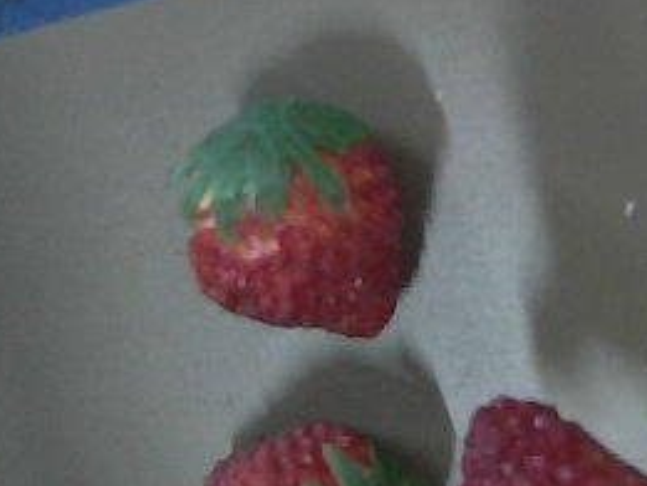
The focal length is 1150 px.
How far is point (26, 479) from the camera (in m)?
0.21
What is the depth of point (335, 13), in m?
0.17
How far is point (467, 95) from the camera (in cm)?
16.8
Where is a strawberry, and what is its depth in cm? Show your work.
Location: (291, 187)
Edges: (288, 100), (288, 326)
Apparent span = 326 - 100 = 226 px
Physical span ≈ 3.1 cm
Depth = focal length · physical span / apparent span = 1150 · 3.1 / 226 = 15.8 cm
